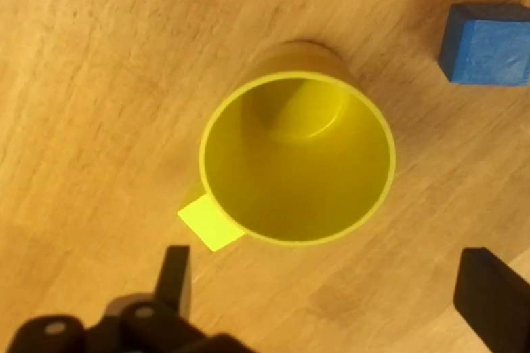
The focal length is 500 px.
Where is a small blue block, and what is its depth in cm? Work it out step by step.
Position in the image: (496, 31)
Edges: (492, 84), (495, 4)
Size in the image = sqrt((495 - 492)**2 + (84 - 4)**2) = 80 px
Real size ~ 3.6 cm
Depth = focal length * real size / size in the image = 500 * 3.6 / 80 = 22.5 cm
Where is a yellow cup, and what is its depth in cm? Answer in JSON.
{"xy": [297, 148], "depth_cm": 27.0}
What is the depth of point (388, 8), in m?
0.239
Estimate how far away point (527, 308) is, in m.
0.125
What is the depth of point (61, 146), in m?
0.305
